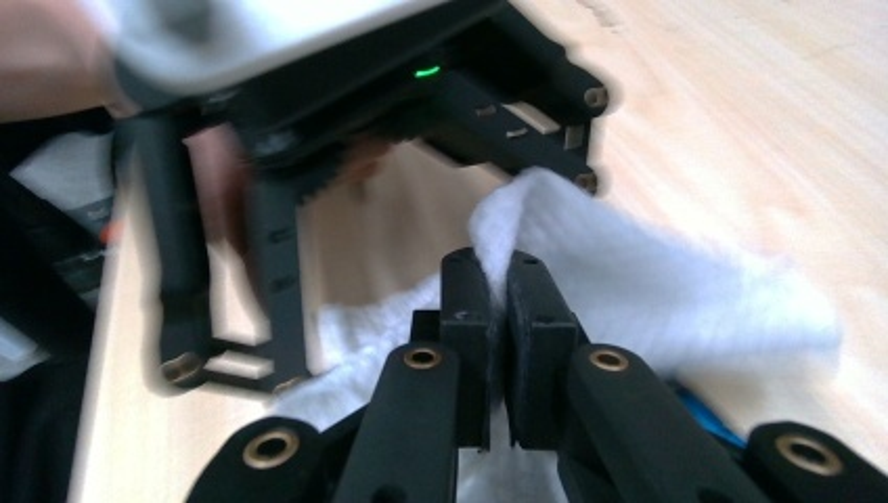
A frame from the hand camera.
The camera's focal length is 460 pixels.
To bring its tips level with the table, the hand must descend 0.043 meters.
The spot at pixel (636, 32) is 0.000 meters above the table.
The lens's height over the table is 0.139 meters.
